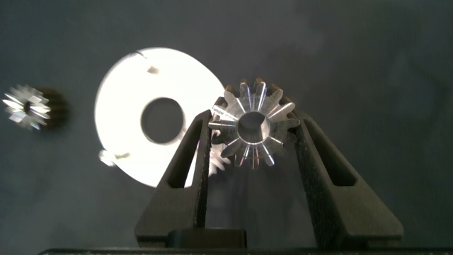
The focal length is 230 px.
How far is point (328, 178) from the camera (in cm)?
7.8
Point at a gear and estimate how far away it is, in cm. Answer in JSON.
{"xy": [255, 139], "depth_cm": 11.0}
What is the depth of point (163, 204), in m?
0.071
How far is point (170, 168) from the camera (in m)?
0.084
